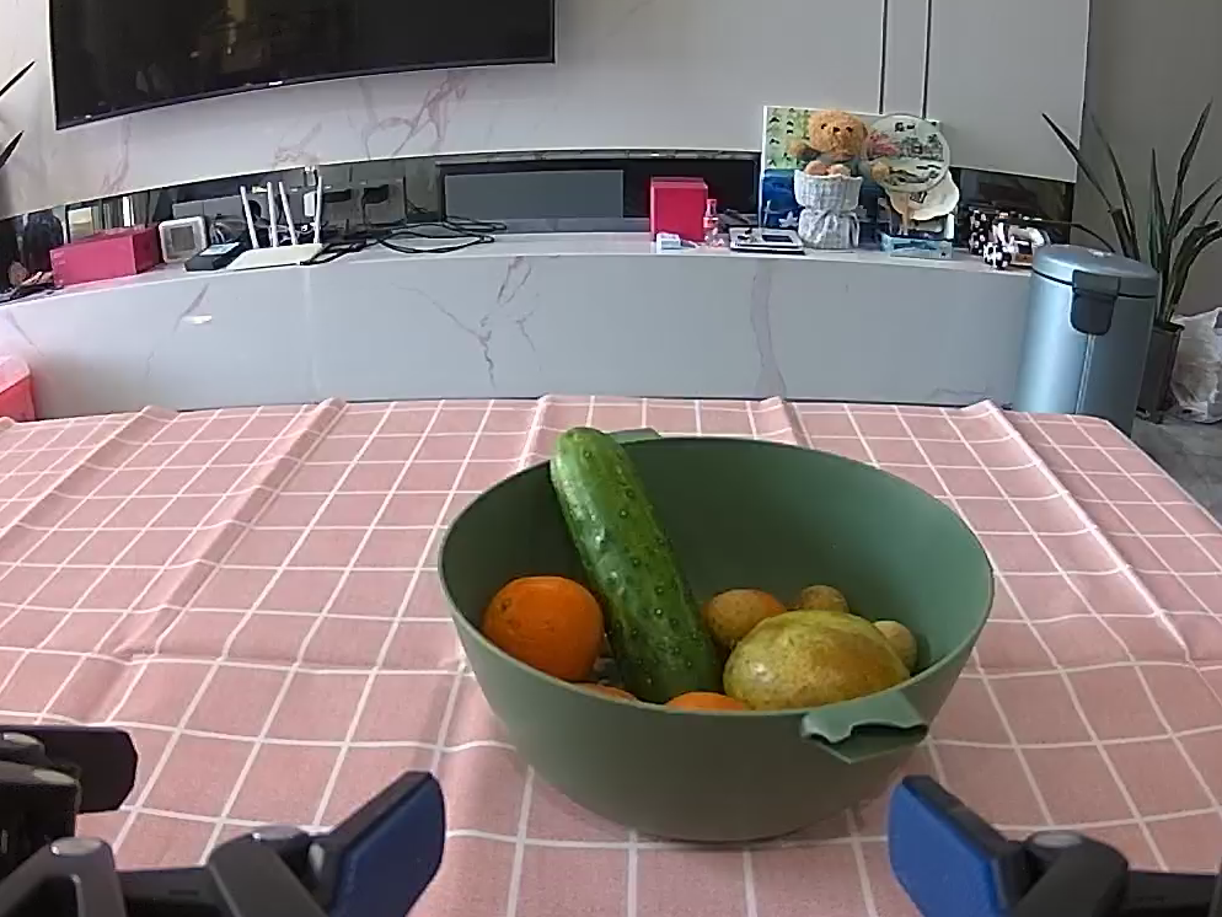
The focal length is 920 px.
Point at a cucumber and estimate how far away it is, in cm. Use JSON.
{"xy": [632, 563], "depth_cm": 33.6}
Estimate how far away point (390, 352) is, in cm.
179.6
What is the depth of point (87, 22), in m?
1.51
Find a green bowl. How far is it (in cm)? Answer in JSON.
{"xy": [759, 776], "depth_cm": 26.3}
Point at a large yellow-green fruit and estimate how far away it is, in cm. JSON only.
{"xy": [814, 659], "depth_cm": 29.9}
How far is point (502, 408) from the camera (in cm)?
66.6
